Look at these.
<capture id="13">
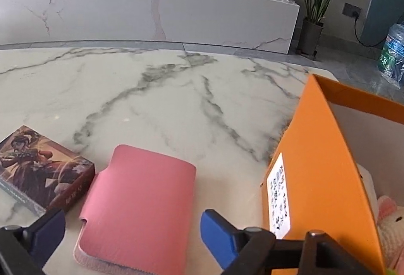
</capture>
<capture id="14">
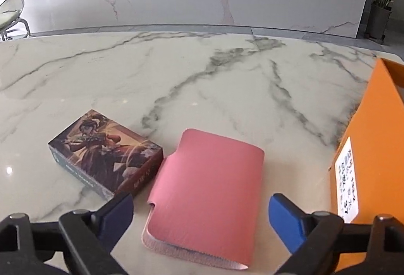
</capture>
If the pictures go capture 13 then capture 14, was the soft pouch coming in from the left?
yes
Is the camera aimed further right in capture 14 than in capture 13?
no
